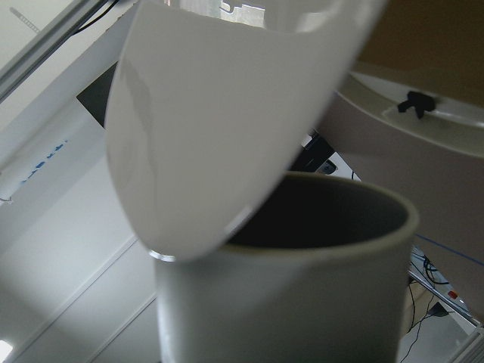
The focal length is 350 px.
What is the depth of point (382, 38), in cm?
16.8
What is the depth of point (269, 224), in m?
0.162
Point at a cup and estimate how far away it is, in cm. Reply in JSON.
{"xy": [305, 286], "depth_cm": 8.2}
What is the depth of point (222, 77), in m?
0.077
